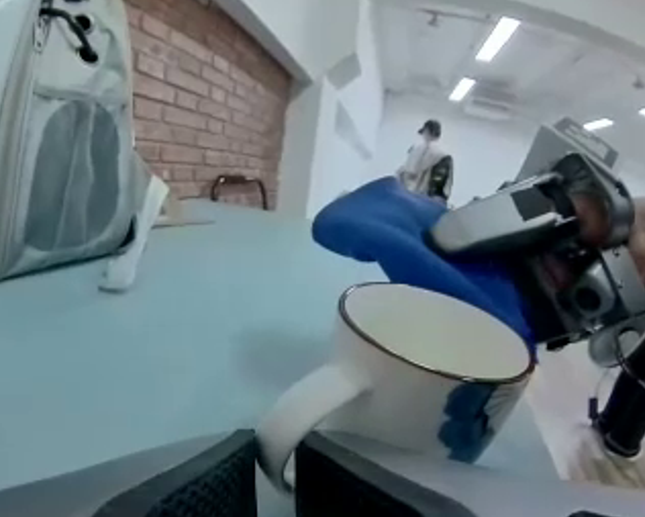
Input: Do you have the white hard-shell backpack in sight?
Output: yes
